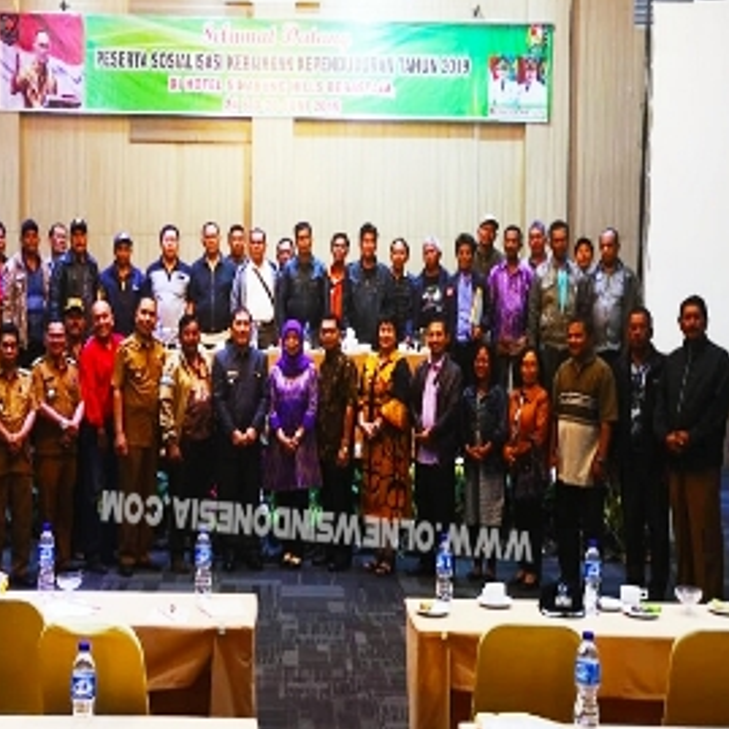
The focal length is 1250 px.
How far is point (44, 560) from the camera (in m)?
5.477
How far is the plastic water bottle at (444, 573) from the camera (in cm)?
556.2
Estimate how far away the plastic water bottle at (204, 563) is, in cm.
553.5
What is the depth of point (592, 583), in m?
5.383
